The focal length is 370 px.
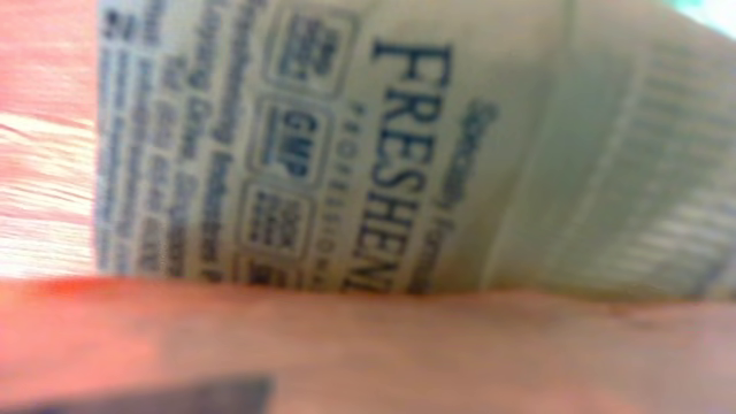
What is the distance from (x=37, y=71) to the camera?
262 mm

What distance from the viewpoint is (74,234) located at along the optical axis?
0.949 feet

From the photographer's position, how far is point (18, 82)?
263mm

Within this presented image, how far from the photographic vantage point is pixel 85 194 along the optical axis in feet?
0.929

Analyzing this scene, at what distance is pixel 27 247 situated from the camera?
11.43 inches

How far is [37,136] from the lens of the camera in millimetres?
272

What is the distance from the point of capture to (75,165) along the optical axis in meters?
0.278

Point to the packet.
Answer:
(404, 150)

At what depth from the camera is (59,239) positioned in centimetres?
29.0
